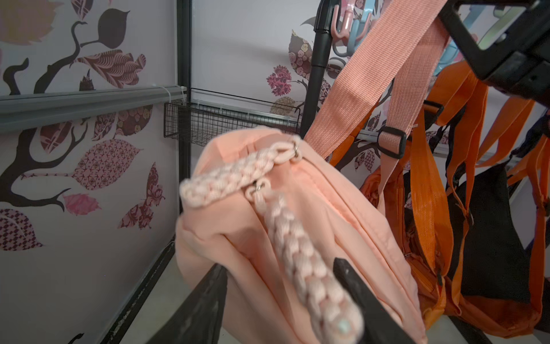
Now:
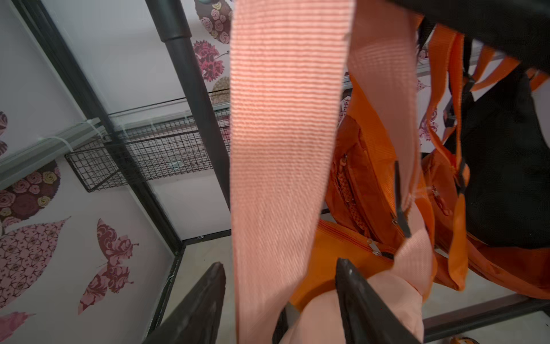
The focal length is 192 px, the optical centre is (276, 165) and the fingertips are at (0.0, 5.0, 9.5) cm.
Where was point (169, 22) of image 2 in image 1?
[321, 52]
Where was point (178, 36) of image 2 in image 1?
[321, 65]
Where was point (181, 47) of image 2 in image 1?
[318, 74]
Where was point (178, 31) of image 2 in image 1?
[322, 62]
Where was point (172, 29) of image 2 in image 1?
[319, 59]
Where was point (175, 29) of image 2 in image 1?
[321, 59]
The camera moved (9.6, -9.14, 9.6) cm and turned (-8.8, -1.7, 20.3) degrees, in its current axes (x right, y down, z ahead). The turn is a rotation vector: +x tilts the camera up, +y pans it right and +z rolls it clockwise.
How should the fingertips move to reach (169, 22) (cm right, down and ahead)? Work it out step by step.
In image 1: (321, 52)
Lens distortion: small
Without the rotation = (321, 52) rotated by (8.8, 1.7, -20.3) degrees = (280, -3)
Parallax in x = 280 - 169 = 111 px
Pixels from centre = 280 - 276 = 4 px
Depth = (focal length * move right - pixels from centre * move ahead) / parallax = (192 * 9.6 - 4 * 9.6) / 111 = (1843.2 - 38.4) / 111 = 1804.8 / 111 = 16.3 cm
Right of the camera ≈ -9.2 cm
Down from the camera ≈ -11.4 cm
Offset = (right, down, depth) - fingertips = (-9.2, -11.4, 16.3) - (0.0, 5.0, 9.5) = (-9.2, -16.4, 6.8) cm
Would closing now pinch that exact spot? no
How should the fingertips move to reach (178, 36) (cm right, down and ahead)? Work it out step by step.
In image 1: (321, 65)
Lens distortion: small
Without the rotation = (321, 65) rotated by (8.8, 1.7, -20.3) degrees = (285, 12)
Parallax in x = 285 - 178 = 107 px
Pixels from centre = 285 - 276 = 9 px
Depth = (focal length * move right - pixels from centre * move ahead) / parallax = (192 * 9.6 - 9 * 9.6) / 107 = (1843.2 - 86.4) / 107 = 1756.8 / 107 = 16.4 cm
Right of the camera ≈ -8.4 cm
Down from the camera ≈ -10.3 cm
Offset = (right, down, depth) - fingertips = (-8.4, -10.3, 16.4) - (0.0, 5.0, 9.5) = (-8.4, -15.3, 6.9) cm
Would closing now pinch that exact spot? no
